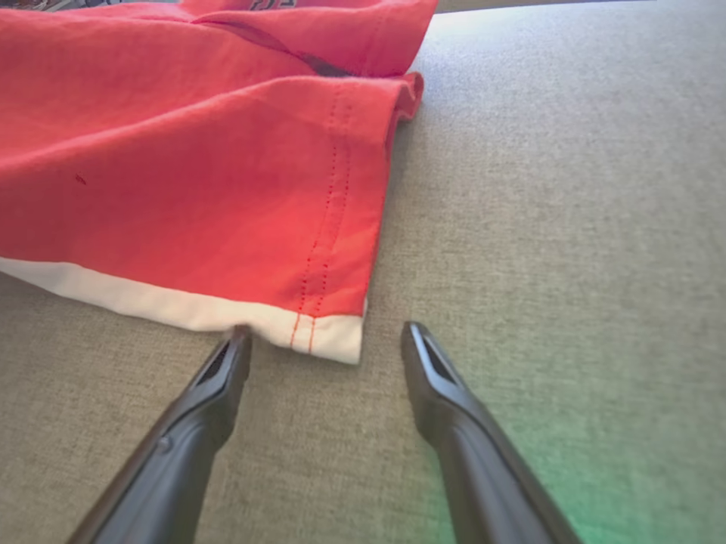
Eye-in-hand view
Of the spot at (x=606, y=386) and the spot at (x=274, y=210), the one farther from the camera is the spot at (x=274, y=210).
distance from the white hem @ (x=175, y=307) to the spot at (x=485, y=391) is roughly 0.099 metres
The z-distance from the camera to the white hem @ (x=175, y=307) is 0.119 metres.
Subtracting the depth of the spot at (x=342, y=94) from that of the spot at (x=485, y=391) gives -0.027 metres.
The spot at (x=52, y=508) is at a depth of 0.090 metres.
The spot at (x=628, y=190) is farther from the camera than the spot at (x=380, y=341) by 0.027 metres.
